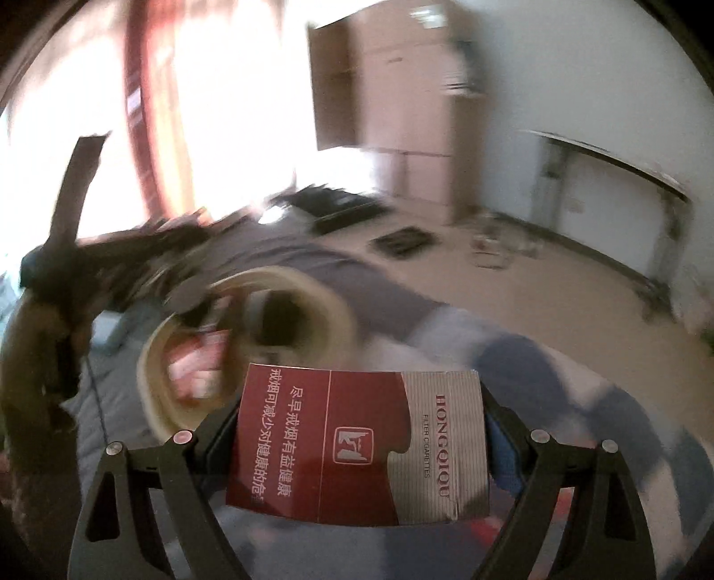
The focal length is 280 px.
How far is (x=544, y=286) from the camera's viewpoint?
3.675ft

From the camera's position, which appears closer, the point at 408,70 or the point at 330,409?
the point at 330,409

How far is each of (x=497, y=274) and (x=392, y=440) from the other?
4.345 feet

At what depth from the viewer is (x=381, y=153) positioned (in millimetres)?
1703

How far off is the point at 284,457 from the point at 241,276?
0.356 metres

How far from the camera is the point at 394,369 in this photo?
11.31 inches

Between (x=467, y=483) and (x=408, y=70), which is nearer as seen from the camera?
(x=467, y=483)

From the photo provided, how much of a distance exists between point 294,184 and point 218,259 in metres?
1.758

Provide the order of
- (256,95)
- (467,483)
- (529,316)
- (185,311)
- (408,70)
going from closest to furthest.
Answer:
(467,483), (185,311), (529,316), (408,70), (256,95)

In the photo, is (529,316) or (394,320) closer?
(394,320)

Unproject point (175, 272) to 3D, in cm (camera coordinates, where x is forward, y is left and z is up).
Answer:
(41.4, 33.9, 5.9)

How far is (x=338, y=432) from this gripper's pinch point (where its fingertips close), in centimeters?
5.1

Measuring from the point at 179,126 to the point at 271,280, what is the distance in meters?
1.669

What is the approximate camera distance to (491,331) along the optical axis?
0.299m

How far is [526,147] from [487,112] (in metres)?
0.349

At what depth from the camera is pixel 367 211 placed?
175.3 cm

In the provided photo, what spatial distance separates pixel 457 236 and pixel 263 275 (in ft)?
4.586

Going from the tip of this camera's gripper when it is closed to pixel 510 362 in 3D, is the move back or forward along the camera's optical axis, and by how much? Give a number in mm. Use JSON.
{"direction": "forward", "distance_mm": 134}

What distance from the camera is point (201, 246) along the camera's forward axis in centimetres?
54.1

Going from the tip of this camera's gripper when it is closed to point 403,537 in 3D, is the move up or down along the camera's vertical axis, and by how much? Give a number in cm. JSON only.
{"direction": "down", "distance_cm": 14.8}

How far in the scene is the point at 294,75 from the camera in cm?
148.5

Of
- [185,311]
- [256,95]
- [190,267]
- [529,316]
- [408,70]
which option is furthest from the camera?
[256,95]

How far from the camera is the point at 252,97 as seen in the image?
139.2 centimetres

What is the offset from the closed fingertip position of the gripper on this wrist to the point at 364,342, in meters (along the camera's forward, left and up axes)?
(0.190, -0.001, -0.007)

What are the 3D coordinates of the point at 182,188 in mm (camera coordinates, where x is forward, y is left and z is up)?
(1401, 1180, 760)

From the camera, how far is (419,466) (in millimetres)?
72

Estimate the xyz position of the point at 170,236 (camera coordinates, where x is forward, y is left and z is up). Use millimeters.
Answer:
(493, 429, 154)
